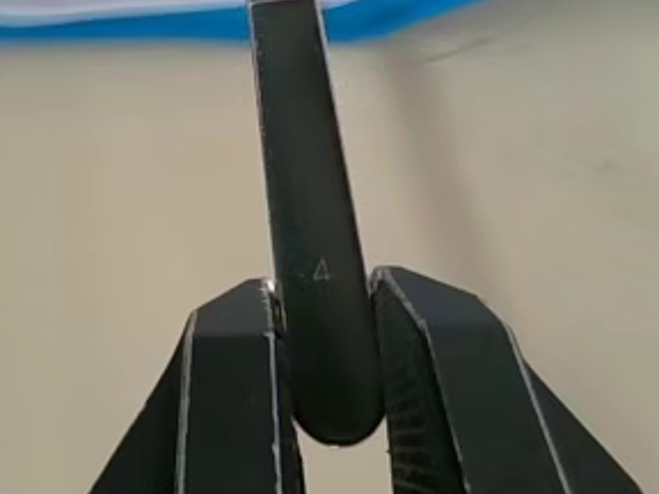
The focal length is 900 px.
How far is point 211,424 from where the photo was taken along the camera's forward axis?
0.069 metres

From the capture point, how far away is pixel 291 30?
116mm

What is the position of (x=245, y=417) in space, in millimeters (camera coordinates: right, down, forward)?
(-7, 13, 69)

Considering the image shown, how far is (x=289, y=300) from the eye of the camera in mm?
98

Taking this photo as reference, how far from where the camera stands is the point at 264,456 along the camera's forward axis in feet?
0.217

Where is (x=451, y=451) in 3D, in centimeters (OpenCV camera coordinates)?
(0.9, 1.5, 6.8)

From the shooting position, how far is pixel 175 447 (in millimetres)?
68

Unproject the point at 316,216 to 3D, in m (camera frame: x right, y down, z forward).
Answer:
(-0.002, -0.004, 0.103)

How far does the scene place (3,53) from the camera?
0.190m

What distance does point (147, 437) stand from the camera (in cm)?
7.0

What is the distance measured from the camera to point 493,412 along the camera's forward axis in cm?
7.1

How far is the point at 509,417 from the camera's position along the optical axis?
0.071 metres

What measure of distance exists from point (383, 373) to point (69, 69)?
0.128 metres
